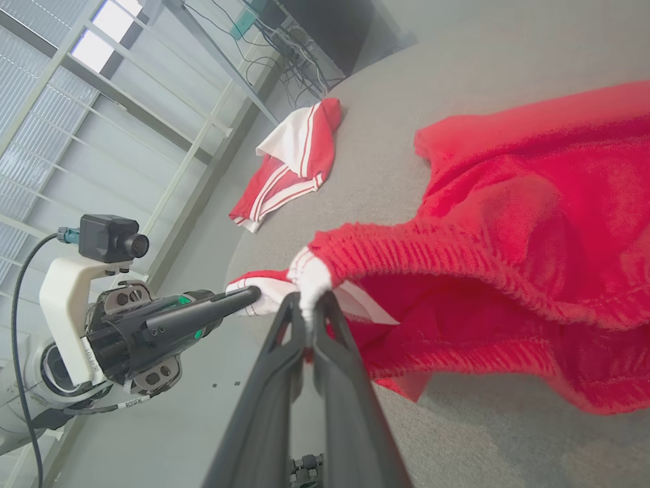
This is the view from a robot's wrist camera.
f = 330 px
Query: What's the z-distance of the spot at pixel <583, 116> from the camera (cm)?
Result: 20.5 cm
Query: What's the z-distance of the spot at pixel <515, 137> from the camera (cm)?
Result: 22.5 cm
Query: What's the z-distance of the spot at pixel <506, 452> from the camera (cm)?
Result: 18.2 cm
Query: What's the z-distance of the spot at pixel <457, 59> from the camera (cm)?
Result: 37.7 cm
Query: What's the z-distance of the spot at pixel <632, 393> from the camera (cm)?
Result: 14.8 cm
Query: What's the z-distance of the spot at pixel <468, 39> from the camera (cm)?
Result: 38.5 cm
